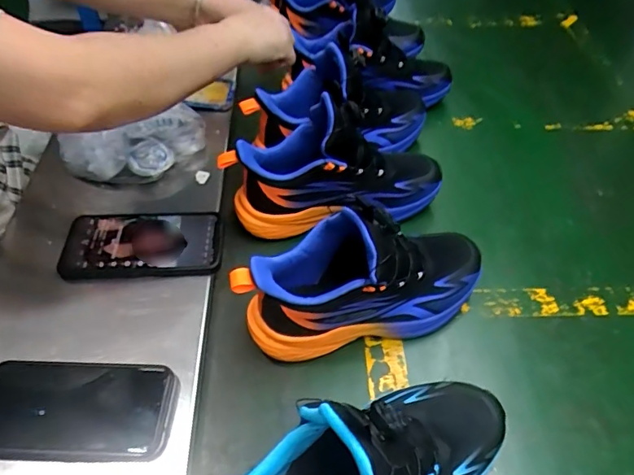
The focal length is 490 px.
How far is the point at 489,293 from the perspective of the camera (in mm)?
525

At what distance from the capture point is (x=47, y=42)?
0.386m

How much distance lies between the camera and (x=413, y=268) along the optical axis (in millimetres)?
455

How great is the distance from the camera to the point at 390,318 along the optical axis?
0.462 meters

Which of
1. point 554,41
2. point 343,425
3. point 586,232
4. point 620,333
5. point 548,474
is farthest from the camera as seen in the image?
point 554,41

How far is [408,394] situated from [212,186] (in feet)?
1.152

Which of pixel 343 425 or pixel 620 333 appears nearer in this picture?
pixel 343 425

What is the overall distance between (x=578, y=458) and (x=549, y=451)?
0.024 meters

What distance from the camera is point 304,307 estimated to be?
1.378 feet

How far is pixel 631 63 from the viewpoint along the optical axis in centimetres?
120.3

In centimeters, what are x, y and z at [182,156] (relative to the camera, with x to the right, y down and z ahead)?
(-17.0, -10.3, 61.9)

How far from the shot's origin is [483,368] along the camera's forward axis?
472 millimetres

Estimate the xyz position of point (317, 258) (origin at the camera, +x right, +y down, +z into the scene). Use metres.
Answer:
(0.001, 0.020, 0.468)

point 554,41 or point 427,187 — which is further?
point 554,41

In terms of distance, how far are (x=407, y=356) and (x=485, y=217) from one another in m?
0.212

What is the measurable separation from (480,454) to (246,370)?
0.222 m

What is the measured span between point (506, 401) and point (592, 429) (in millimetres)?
75

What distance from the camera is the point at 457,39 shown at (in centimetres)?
87.9

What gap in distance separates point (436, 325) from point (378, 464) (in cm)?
23.9

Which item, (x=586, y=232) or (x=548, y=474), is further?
(x=586, y=232)

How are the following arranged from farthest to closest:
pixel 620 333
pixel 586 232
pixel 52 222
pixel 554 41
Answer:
1. pixel 554 41
2. pixel 52 222
3. pixel 586 232
4. pixel 620 333

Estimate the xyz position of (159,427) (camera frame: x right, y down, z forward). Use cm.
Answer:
(-13.0, 15.8, 40.5)

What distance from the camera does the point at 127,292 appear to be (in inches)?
19.67
